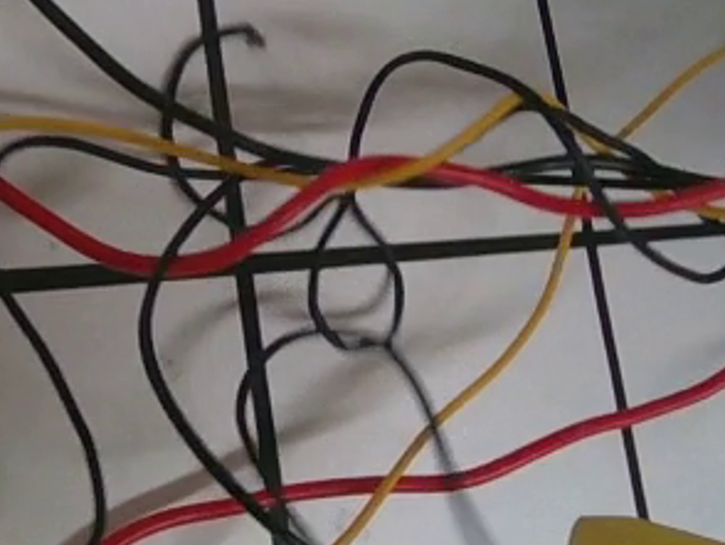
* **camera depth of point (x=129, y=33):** 17.0 centimetres
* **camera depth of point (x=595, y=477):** 23.2 centimetres
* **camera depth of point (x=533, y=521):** 21.7 centimetres
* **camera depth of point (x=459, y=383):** 20.9 centimetres
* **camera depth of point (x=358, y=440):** 19.0 centimetres
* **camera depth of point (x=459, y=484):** 20.2 centimetres
